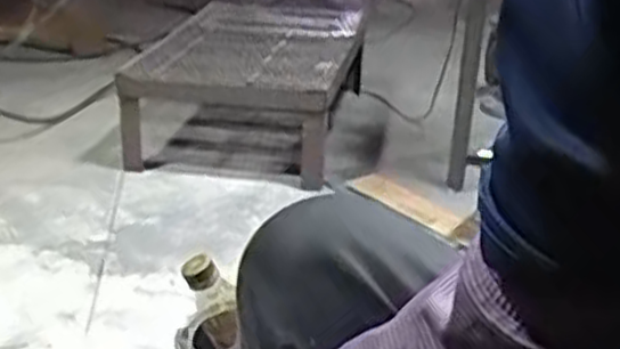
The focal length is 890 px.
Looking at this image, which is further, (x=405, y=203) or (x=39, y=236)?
(x=405, y=203)

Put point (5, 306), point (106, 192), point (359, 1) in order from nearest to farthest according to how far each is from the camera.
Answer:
point (5, 306) < point (106, 192) < point (359, 1)

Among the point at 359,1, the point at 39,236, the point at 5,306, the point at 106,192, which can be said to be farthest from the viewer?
the point at 359,1

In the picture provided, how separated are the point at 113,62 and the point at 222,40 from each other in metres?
0.378

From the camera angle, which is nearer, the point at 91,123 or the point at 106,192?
the point at 106,192

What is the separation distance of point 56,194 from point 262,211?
1.106 feet

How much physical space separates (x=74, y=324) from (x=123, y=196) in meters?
0.360

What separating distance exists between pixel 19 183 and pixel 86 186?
0.350 feet

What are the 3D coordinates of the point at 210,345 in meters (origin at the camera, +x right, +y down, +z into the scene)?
(-0.100, 0.171, 0.880)

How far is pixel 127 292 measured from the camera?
1.223 meters

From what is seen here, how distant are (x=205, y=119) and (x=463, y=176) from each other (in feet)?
1.800

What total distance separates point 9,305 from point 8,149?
470 millimetres

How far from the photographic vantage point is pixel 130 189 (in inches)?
58.84

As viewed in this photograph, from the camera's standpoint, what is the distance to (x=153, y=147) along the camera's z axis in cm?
165.7

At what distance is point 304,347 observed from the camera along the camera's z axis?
42.3 centimetres

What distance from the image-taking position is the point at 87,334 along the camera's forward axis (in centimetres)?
111.9

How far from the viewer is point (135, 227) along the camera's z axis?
1.384 meters

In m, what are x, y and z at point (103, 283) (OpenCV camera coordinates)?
(-0.289, 0.152, 1.222)

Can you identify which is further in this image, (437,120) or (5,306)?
(437,120)

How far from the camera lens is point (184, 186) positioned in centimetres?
152.9

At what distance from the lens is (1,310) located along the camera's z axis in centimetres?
113.7

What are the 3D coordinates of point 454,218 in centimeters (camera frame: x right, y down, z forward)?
(23.8, 7.3, 146.9)

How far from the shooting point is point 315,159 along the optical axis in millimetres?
1632
